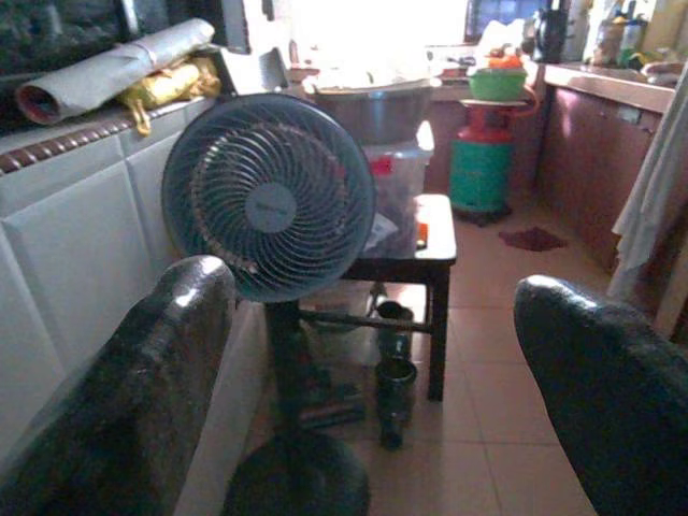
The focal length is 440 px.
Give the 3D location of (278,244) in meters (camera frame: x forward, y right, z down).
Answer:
(0.531, -0.083, -0.018)

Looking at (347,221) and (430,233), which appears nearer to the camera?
(347,221)

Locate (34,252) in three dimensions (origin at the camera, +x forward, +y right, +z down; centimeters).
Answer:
(37.5, -26.9, -0.6)

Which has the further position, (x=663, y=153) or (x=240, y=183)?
(x=663, y=153)

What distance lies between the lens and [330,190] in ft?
1.71

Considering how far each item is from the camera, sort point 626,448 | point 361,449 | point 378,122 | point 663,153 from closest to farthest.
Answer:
point 626,448
point 378,122
point 361,449
point 663,153

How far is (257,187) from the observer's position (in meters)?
0.50

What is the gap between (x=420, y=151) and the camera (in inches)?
33.04

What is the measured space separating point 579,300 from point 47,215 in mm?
439

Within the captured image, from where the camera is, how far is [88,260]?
44.8cm

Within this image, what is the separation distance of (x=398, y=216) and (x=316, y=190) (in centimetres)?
40.9

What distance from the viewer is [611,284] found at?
4.955 feet

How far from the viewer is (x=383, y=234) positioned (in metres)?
0.92

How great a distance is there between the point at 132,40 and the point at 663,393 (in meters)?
0.79

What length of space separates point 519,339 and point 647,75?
1720 millimetres

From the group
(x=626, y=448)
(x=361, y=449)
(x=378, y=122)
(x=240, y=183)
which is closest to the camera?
(x=626, y=448)

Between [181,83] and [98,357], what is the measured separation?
0.70 metres

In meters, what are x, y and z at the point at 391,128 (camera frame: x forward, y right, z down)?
(0.857, 0.087, -0.256)

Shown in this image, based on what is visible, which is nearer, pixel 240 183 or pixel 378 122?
pixel 240 183

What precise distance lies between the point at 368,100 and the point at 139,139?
0.43 m

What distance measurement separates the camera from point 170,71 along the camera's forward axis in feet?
2.14

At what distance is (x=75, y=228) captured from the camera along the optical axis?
16.85 inches

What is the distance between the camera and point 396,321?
3.433 feet
